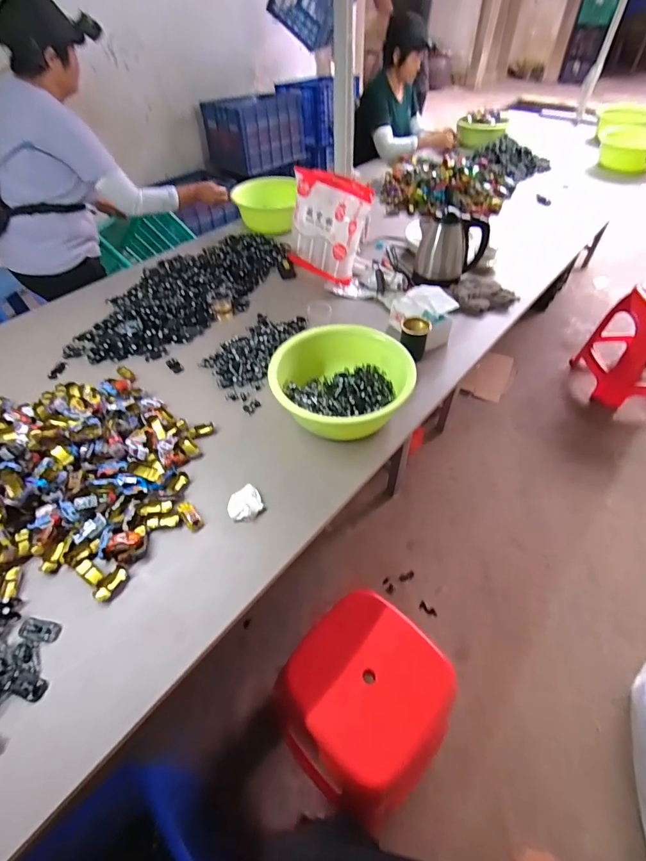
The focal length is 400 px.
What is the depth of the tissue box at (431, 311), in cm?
114.6
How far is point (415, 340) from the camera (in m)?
1.054
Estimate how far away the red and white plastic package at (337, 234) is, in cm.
129.5
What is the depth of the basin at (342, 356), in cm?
95.2
